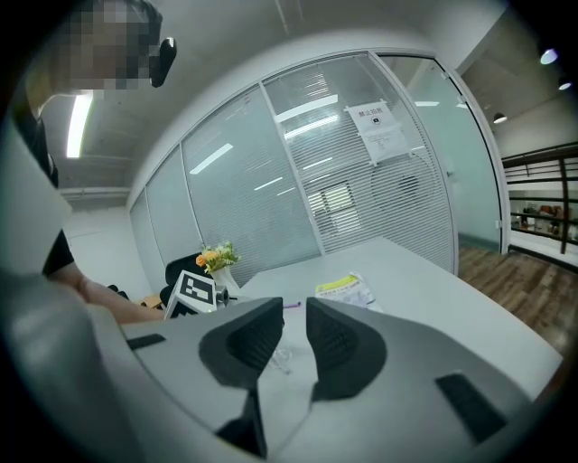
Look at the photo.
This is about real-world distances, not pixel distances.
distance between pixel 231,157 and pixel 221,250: 960 mm.
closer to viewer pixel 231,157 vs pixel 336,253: Pixel 336,253.
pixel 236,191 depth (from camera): 1073 mm.
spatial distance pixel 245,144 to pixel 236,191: 408 mm.
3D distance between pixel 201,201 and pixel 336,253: 1297 mm.
